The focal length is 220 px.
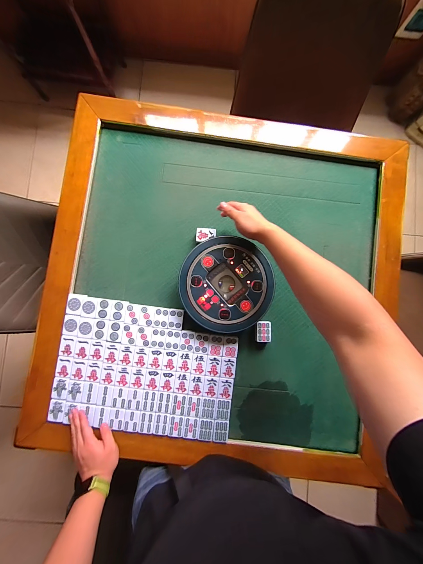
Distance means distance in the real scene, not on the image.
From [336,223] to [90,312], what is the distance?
2.271 ft

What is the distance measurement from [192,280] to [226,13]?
58.48 inches

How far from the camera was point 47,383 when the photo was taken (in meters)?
0.570

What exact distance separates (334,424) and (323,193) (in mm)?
613

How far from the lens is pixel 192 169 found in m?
0.614

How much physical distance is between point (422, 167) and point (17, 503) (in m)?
3.022

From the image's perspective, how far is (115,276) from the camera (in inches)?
23.61

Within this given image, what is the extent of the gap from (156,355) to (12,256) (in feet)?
1.716

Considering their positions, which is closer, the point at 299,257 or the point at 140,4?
the point at 299,257

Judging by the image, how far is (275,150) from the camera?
0.621m

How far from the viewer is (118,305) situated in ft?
1.859

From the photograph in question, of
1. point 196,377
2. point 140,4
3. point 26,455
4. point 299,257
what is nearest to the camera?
point 299,257

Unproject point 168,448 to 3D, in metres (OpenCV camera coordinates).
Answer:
(-0.107, 0.410, 0.552)

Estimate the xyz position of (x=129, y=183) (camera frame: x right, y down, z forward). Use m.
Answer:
(-0.224, -0.268, 0.610)

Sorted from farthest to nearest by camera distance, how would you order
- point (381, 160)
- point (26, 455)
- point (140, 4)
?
point (26, 455) → point (140, 4) → point (381, 160)

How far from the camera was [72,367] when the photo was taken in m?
0.554

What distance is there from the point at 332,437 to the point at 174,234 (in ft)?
2.164

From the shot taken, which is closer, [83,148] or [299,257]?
[299,257]

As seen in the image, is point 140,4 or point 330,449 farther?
point 140,4

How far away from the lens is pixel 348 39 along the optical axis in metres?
0.614

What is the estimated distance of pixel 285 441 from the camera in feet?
1.885

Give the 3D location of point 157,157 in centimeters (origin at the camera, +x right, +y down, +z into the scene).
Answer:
(-14.8, -34.1, 61.4)

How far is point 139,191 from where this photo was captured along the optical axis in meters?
0.610
